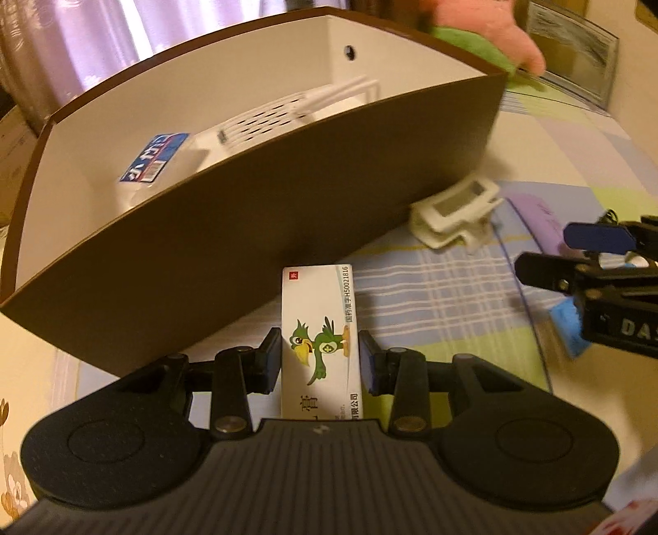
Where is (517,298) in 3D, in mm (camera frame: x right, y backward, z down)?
(147, -194, 28)

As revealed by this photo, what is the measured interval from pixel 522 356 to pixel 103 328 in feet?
0.837

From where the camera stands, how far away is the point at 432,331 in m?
0.188

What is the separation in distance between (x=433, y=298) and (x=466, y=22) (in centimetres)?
41.0

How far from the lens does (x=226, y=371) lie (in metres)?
0.087

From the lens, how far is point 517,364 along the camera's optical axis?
168 mm

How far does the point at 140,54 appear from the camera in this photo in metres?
0.980

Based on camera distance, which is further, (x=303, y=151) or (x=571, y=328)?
(x=571, y=328)

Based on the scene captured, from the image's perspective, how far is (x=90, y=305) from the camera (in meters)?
0.110

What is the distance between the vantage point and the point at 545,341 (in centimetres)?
17.3

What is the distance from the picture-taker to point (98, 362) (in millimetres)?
141

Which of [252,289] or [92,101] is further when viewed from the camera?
[92,101]

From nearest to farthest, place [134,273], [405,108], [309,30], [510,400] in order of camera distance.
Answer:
[510,400]
[134,273]
[405,108]
[309,30]

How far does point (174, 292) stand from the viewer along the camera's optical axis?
0.141 m

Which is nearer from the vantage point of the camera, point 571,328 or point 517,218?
point 571,328

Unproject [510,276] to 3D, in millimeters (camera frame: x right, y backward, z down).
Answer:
(147, -204, 11)

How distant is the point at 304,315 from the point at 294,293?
13mm

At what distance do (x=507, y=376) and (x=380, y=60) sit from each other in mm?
316

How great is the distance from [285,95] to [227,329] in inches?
11.73

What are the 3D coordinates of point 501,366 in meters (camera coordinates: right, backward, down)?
(0.120, -0.169, 0.069)

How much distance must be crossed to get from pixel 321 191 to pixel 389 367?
90 mm

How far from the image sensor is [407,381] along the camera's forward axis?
0.081 m

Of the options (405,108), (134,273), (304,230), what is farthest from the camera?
(304,230)
